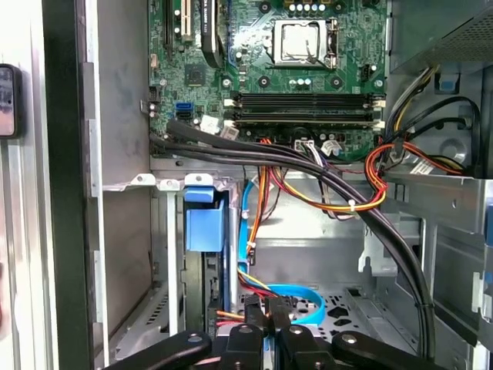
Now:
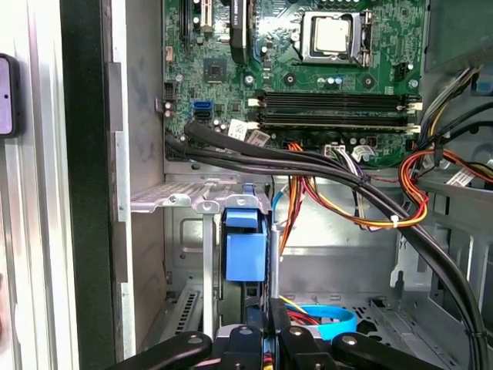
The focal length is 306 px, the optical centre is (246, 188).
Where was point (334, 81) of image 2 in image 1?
[304, 82]
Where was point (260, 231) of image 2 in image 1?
[217, 207]
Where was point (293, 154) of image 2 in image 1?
[261, 146]
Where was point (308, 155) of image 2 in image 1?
[274, 147]
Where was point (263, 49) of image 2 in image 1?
[238, 55]
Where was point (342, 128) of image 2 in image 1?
[310, 124]
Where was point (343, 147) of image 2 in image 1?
[311, 142]
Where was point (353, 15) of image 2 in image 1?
[320, 22]
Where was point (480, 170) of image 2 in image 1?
[442, 162]
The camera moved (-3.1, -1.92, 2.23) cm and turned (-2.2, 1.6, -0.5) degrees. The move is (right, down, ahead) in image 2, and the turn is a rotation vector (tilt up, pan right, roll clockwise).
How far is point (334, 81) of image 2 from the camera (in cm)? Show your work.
Match in image 1: (304, 82)
Lens distortion: small
With the camera's turn undone = (304, 82) rotated by (2.2, -1.6, 0.5) degrees = (297, 70)
Parallax in x = 297 − 334 = -37 px
Pixels from centre = 297 − 246 = 51 px
Depth = (focal length × move right − pixels from centre × move ahead) / parallax = (306 × (-3.1) − 51 × 2.23) / (-37) = (-948.6 − 113.73) / (-37) = -1062.33 / (-37) = 28.7 cm
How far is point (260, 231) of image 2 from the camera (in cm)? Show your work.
Match in image 1: (217, 207)
Lens distortion: small
With the camera's turn undone = (217, 207) rotated by (2.2, -1.6, 0.5) degrees = (208, 195)
Parallax in x = 208 − 260 = -52 px
Pixels from centre = 208 − 246 = -38 px
Depth = (focal length × move right − pixels from centre × move ahead) / parallax = (306 × (-3.1) − (-38) × 2.23) / (-52) = (-948.6 − (-84.74)) / (-52) = -863.86 / (-52) = 16.6 cm
